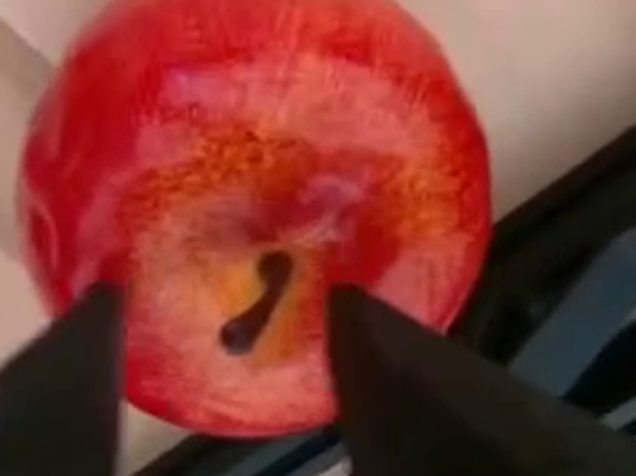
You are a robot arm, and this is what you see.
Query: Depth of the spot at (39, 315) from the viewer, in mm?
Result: I'd say 192 mm.
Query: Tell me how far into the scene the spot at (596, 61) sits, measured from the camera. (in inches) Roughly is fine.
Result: Maybe 7 in.
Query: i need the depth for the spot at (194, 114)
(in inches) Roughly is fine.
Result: That's 4 in.
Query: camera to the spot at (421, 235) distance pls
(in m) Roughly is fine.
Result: Close to 0.11 m.
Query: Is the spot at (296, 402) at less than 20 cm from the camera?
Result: Yes
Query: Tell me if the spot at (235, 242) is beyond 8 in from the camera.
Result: No
